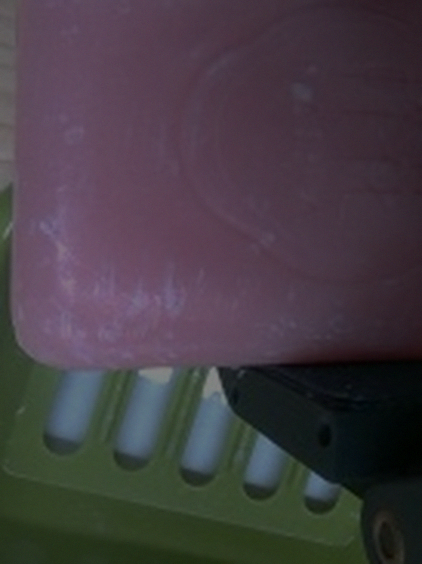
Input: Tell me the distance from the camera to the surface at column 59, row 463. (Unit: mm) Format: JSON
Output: {"result_mm": 169}
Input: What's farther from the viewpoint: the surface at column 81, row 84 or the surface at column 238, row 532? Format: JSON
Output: {"result": "surface at column 238, row 532"}
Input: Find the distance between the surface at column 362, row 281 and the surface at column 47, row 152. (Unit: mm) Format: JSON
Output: {"result_mm": 37}
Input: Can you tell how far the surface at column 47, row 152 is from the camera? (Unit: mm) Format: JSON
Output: {"result_mm": 70}
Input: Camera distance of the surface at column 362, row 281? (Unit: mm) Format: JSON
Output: {"result_mm": 77}
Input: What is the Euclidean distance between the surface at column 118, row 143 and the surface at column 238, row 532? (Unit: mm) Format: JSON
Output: {"result_mm": 135}
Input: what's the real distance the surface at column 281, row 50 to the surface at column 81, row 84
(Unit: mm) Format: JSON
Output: {"result_mm": 22}
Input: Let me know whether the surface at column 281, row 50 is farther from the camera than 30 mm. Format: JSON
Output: {"result": true}
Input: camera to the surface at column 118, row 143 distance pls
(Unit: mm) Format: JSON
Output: {"result_mm": 70}
